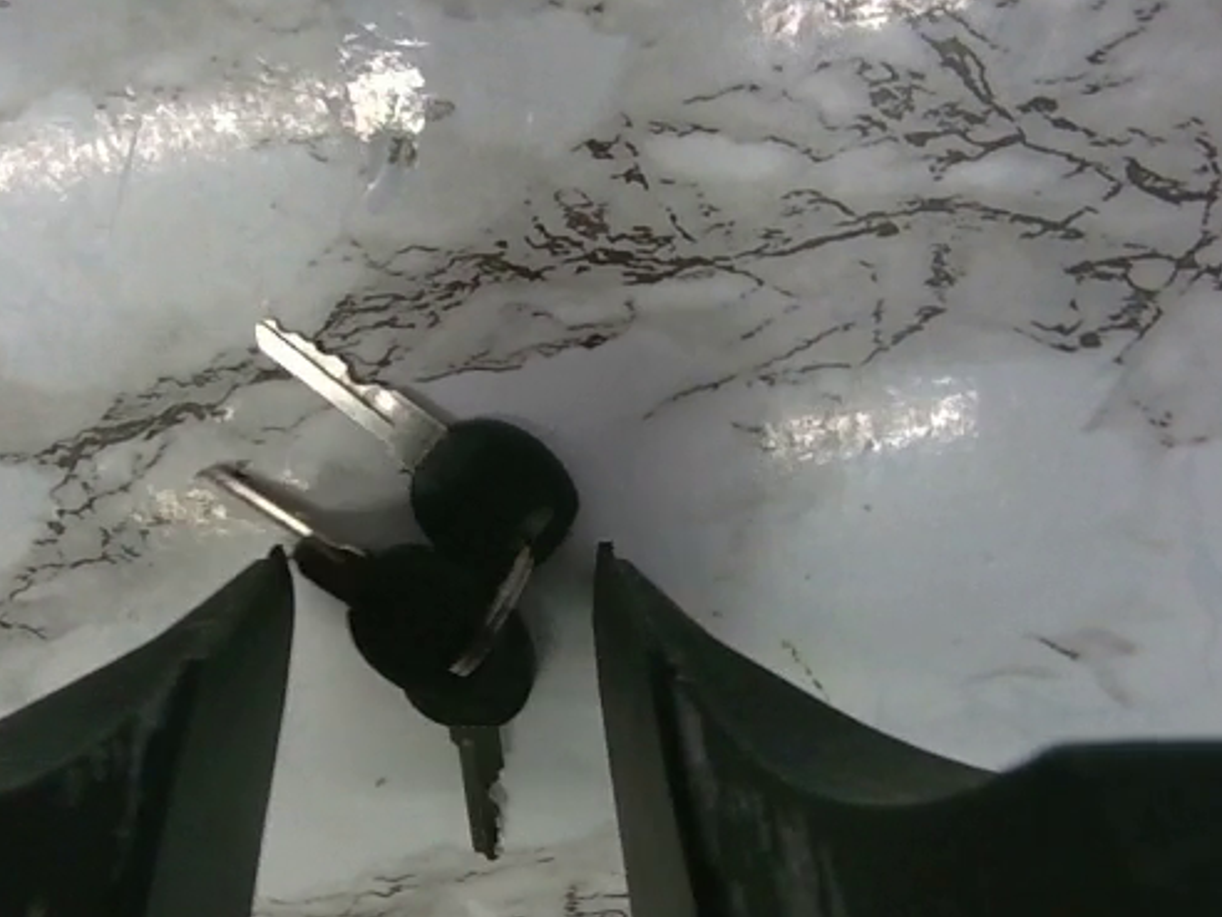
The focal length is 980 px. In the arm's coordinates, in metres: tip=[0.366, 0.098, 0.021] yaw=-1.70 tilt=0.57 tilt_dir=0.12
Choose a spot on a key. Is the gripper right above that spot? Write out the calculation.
Key: at (493, 493)
Going straight down, the gripper lands at: (441, 584)
Offset right in the picture ≈ 0.008 m
Offset up in the picture ≈ 0.014 m
Picture right, in the arm's axes = (cos(yaw), sin(yaw)) = (cos(-1.70), sin(-1.70)) = (-0.129, -0.992)
Picture up, in the arm's axes = (-sin(yaw), cos(yaw)) = (0.992, -0.129)
Move = offset right * picture right + offset up * picture up = 0.008 * (-0.129, -0.992) + 0.014 * (0.992, -0.129) = (0.013, -0.010) m
New position = tip + move = (0.366, 0.098) + (0.013, -0.010) = (0.379, 0.088) m
Distance to move = sqrt(0.013^2 + (-0.010)^2) = 0.016 m
Lined up (within 0.02 m)? 0.016 < 0.02, so yes
